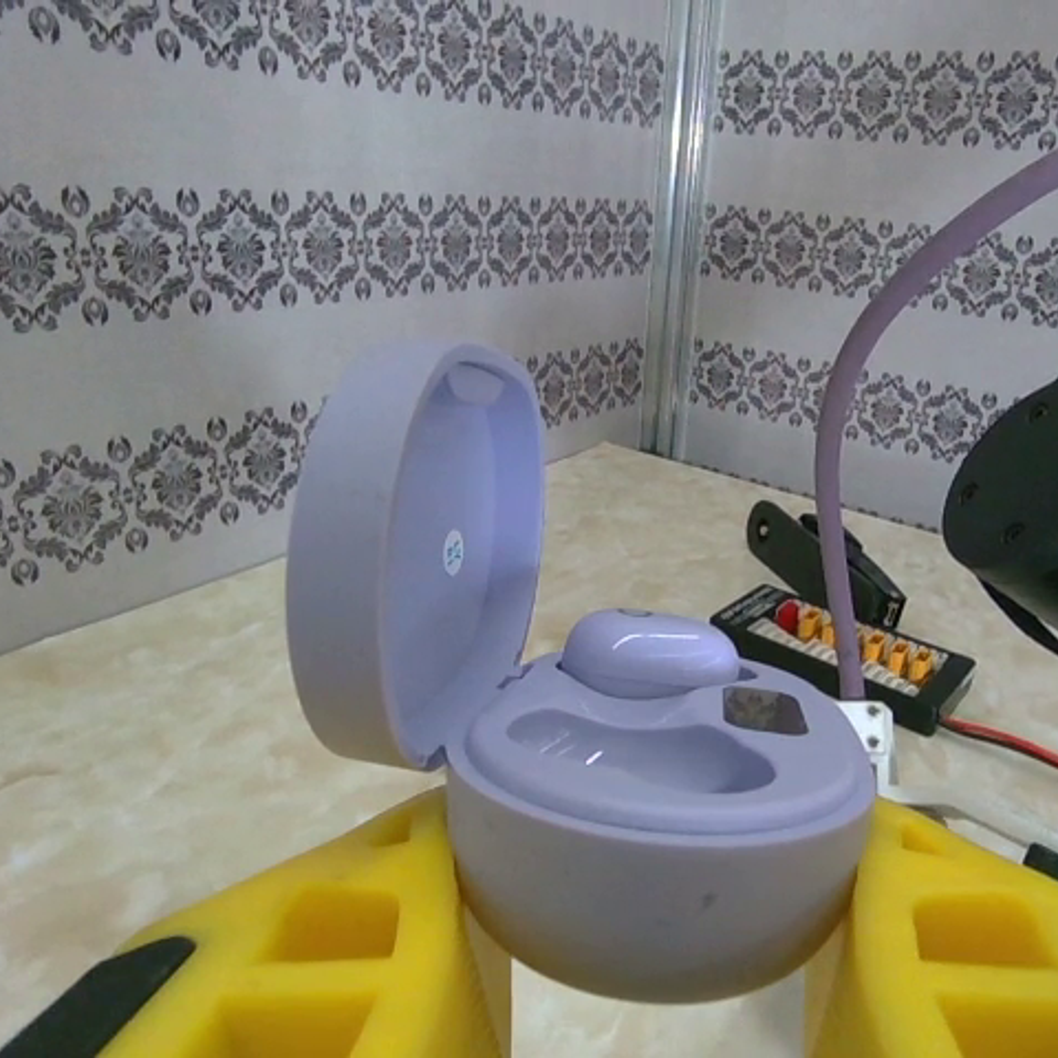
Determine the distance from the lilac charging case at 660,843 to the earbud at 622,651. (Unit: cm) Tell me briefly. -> Around 3.6 cm.
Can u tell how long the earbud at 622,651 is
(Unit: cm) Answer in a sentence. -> I'd guess 2.0 cm.
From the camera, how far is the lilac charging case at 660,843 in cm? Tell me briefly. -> 6.3 cm, roughly.
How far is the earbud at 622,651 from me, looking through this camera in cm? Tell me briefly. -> Maybe 9.7 cm.
